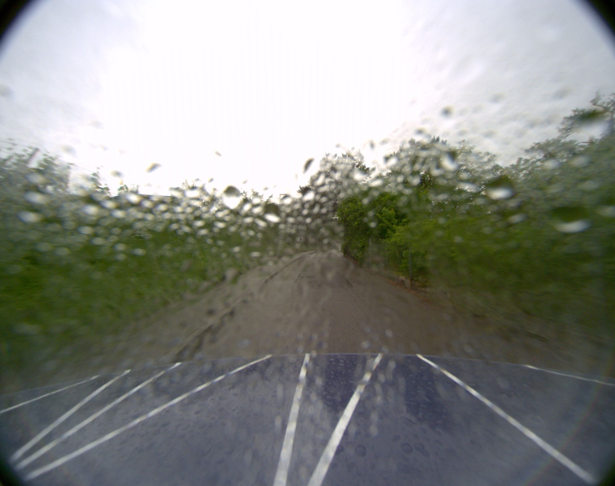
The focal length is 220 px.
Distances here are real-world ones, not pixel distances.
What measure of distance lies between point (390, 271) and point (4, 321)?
9.23 metres

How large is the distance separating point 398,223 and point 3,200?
42.6 ft

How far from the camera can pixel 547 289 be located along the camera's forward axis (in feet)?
11.5

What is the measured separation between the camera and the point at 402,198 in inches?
452

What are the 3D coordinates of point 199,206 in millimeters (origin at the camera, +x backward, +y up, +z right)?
(-22014, 3926, -11166)

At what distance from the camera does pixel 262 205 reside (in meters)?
28.4

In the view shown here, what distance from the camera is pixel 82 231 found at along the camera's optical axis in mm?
5045

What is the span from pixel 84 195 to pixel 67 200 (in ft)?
2.11

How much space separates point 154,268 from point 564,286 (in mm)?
8440

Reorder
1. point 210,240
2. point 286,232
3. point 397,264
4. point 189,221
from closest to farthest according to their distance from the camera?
point 397,264, point 189,221, point 210,240, point 286,232

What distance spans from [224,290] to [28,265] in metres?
4.06

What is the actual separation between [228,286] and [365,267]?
24.9 feet

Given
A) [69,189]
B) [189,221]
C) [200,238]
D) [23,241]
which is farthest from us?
[200,238]

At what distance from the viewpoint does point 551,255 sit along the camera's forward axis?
130 inches

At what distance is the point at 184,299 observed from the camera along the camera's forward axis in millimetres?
5390

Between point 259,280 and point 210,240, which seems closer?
point 259,280

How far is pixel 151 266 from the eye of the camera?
230 inches

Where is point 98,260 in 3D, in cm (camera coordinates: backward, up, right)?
(-507, -36, -494)

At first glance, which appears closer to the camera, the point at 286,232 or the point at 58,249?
the point at 58,249

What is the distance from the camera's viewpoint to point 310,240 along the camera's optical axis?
43790 mm

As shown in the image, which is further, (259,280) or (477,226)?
(259,280)

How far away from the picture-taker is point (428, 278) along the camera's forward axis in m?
6.67

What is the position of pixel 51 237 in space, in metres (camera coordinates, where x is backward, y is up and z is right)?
(-4.86, 0.17, -5.79)
